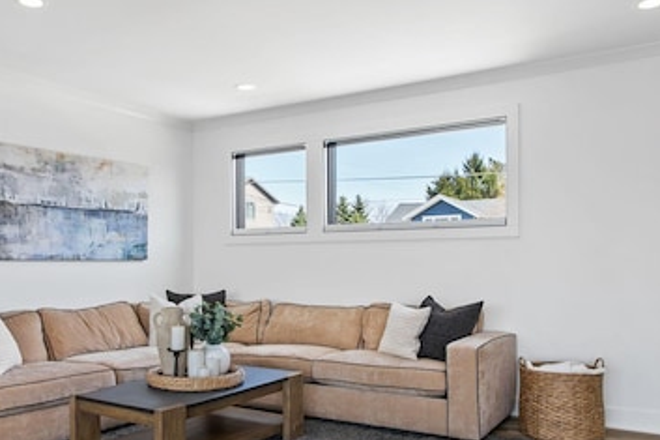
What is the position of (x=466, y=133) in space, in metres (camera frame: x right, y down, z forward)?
(1.02, -0.64, 5.02)

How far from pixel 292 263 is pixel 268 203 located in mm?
686

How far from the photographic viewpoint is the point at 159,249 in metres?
5.69

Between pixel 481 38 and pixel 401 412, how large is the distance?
2.36 meters

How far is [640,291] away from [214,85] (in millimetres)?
3307

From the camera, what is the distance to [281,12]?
11.6ft

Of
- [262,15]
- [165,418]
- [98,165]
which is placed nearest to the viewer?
[165,418]

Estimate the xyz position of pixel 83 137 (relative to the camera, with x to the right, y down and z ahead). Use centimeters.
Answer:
(-202, -67, 500)

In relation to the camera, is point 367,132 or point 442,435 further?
point 367,132

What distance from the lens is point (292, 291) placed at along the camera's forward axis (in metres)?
5.53

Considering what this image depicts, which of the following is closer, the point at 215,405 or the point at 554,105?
the point at 215,405

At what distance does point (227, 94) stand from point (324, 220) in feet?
4.37

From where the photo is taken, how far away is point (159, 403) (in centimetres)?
290

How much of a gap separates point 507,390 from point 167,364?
91.7 inches

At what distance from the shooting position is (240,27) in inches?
146

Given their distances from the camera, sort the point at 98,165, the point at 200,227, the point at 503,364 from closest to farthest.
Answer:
the point at 503,364 < the point at 98,165 < the point at 200,227

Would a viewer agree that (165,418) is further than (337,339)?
No

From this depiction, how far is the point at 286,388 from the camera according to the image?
368 centimetres

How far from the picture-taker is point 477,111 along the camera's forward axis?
485cm

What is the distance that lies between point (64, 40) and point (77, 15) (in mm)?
420

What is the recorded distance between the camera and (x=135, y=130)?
553cm

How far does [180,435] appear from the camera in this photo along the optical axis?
2.81m

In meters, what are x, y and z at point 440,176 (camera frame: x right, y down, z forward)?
(0.85, -0.32, 5.08)
